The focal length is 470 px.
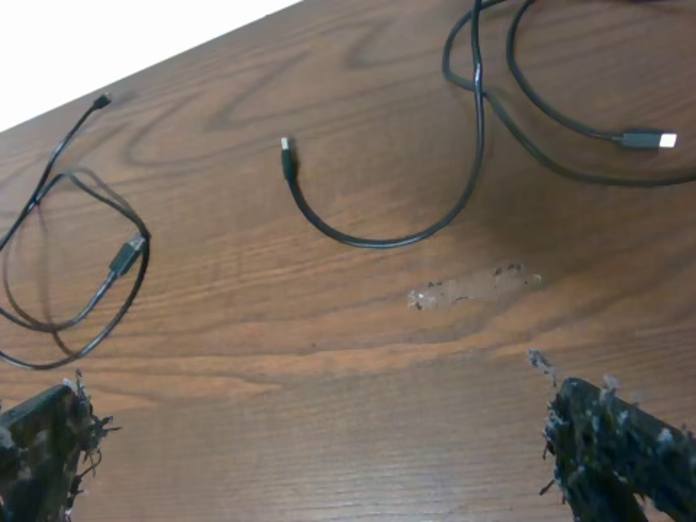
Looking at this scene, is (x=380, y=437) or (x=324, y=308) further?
(x=324, y=308)

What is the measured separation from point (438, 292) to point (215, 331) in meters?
0.170

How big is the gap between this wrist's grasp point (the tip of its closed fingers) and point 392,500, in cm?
22.1

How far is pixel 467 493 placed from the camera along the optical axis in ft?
0.897

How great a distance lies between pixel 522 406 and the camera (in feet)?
0.915

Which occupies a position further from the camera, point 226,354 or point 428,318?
point 226,354

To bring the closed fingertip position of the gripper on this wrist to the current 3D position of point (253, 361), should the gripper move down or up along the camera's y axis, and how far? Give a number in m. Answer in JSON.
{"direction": "down", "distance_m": 0.039}

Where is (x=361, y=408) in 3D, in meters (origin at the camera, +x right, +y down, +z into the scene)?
(0.008, 0.095, 0.306)

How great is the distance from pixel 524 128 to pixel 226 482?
1.039ft

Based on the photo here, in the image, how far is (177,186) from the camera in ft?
1.364

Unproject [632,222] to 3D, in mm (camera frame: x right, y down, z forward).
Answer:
(168, -23, 293)

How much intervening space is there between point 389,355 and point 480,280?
0.076 m

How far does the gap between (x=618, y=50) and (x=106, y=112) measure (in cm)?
46.5

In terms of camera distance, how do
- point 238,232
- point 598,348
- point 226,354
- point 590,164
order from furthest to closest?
1. point 238,232
2. point 226,354
3. point 590,164
4. point 598,348

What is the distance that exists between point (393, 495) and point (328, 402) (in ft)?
0.222

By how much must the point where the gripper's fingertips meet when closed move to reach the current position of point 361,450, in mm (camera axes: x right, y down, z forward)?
(17, 85, 203)

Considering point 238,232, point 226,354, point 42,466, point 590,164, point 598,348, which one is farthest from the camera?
point 238,232

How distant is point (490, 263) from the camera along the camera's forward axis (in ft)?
1.018

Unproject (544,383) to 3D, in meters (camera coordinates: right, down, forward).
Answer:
(0.112, 0.070, 0.280)

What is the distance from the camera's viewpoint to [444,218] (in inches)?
12.89

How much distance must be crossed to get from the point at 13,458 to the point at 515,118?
342 millimetres

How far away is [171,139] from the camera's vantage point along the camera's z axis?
0.436 metres

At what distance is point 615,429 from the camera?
7.9 centimetres

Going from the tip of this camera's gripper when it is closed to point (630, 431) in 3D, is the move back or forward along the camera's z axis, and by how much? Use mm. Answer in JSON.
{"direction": "back", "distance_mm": 18}

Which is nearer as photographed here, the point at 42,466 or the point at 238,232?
the point at 42,466

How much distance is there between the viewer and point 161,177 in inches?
16.73

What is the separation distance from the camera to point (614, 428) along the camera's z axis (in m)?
0.080
